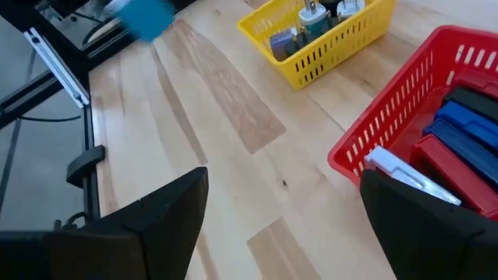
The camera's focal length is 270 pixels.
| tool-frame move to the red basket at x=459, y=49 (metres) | right by 0.150, then up by 0.045, then forward by 0.127 |
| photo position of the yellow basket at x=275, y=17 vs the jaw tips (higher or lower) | higher |
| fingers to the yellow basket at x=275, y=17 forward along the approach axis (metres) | 0.272 |
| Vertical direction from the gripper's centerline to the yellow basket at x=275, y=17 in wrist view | up |
